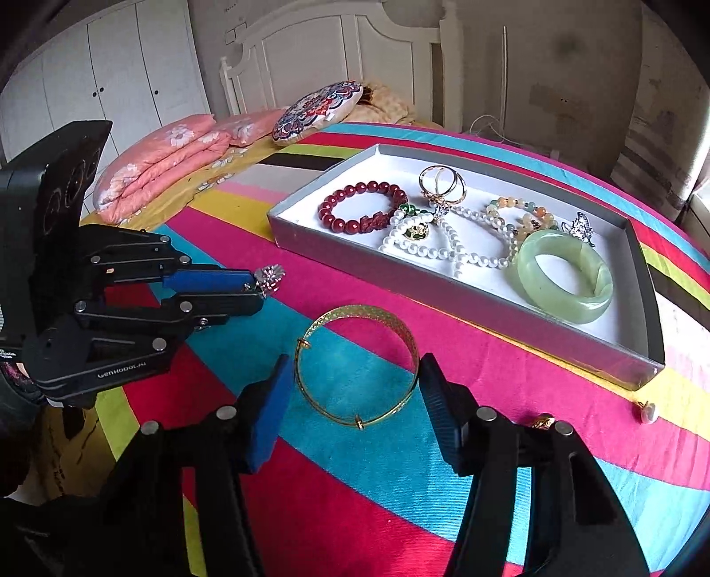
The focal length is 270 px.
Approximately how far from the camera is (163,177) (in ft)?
2.896

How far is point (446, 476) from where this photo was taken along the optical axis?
0.098 metres

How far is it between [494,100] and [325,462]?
3.730 ft

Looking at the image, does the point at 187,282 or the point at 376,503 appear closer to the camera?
the point at 376,503

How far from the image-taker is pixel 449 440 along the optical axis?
2.90 inches

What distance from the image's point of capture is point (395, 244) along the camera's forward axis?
0.199m

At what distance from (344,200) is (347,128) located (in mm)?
311

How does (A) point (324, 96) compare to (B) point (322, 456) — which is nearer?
(B) point (322, 456)

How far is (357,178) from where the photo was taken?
267mm

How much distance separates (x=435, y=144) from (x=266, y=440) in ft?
1.372

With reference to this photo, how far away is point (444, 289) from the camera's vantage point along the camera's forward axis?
0.469 ft

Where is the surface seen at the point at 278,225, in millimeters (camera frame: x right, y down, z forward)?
(-58, -51, 194)

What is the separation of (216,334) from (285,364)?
0.086 m

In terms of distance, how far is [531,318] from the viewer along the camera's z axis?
0.118 m

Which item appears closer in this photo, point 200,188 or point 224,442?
point 224,442

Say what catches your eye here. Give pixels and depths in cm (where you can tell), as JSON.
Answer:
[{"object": "tray", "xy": [490, 323], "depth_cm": 14.0}, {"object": "pearl earring", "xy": [647, 411]}, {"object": "striped cloth", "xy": [488, 377], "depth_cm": 12.7}, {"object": "gold bangle", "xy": [357, 369]}]

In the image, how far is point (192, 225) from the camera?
279 mm

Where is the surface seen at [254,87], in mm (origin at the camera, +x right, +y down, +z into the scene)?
(-642, -1284, 1249)
